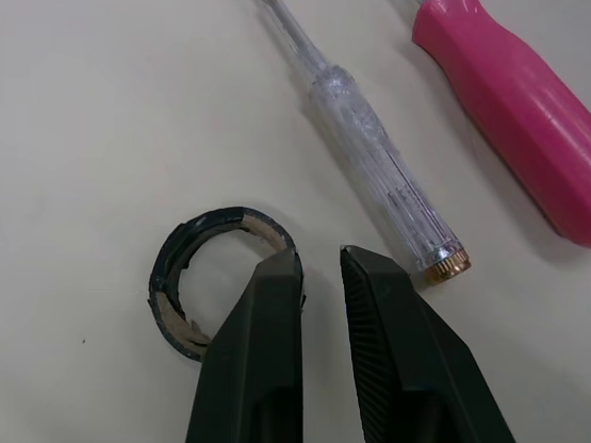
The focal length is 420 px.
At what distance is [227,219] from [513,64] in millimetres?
89

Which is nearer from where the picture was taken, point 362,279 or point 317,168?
point 362,279

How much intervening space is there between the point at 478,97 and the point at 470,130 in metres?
0.01

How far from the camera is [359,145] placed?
0.401 ft

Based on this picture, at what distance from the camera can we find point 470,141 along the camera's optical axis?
12.5 cm

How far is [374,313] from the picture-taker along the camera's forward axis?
7.0cm

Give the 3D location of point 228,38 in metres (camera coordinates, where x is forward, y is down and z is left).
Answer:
(0.142, -0.062, 0.023)

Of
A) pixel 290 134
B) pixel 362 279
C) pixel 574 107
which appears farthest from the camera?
pixel 290 134

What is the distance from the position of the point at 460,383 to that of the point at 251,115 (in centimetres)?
10.0

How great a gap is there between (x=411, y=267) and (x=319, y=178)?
0.04 m

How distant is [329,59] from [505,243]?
0.256ft

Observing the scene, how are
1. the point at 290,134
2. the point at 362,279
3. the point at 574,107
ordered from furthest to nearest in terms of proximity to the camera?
the point at 290,134, the point at 574,107, the point at 362,279

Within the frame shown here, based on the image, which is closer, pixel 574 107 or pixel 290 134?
pixel 574 107

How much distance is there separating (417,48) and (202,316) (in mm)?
106

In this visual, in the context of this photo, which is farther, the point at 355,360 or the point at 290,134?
the point at 290,134

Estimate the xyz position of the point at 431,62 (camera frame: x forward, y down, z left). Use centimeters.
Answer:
(13.3, -5.0, -4.3)

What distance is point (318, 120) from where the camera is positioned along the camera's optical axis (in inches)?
5.13

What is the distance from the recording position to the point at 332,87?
0.12m

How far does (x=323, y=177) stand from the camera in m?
0.13

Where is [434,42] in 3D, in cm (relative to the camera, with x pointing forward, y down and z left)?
(12.7, -5.4, -4.2)

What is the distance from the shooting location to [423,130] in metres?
0.13

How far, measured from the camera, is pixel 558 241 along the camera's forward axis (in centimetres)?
11.5

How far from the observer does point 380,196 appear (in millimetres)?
121
